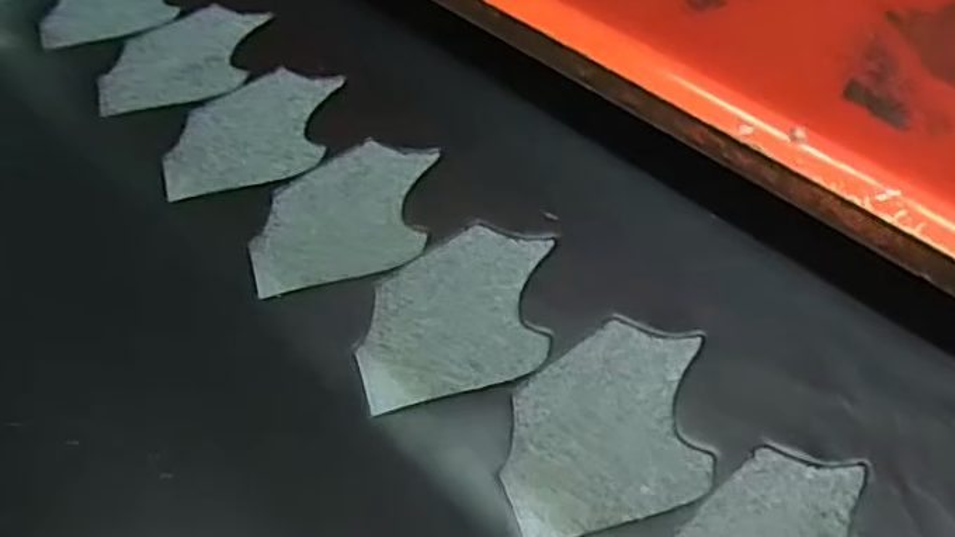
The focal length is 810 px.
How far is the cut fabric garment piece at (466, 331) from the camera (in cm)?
46.8
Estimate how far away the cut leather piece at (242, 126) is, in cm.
55.9
